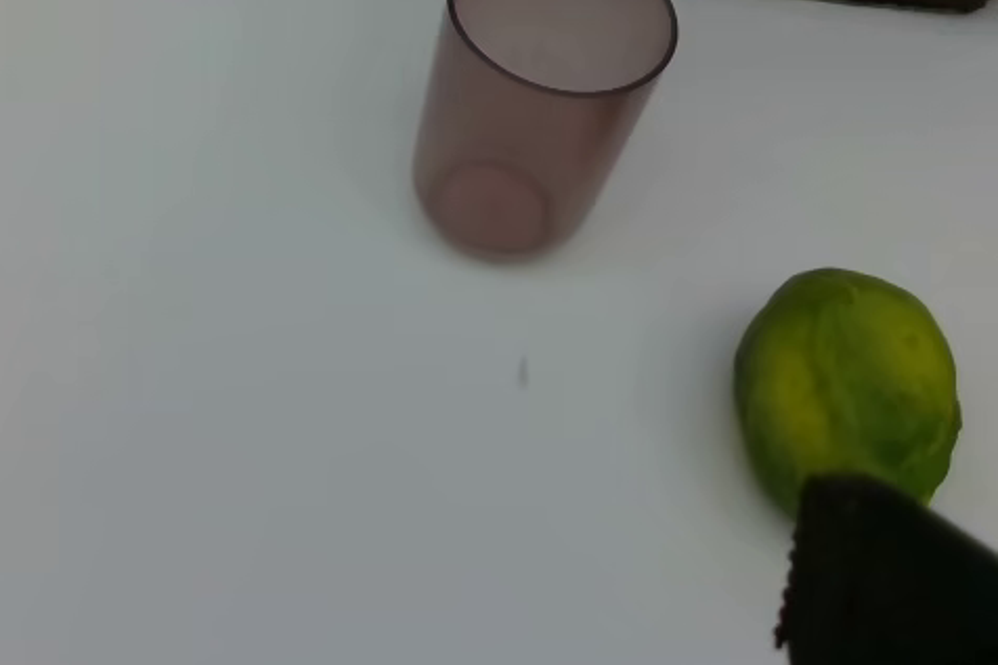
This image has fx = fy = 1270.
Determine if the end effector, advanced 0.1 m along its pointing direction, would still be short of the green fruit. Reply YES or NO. YES.
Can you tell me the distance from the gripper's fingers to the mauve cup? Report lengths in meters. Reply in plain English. roughly 0.301 m
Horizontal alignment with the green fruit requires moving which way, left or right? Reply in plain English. Right, no doubt.
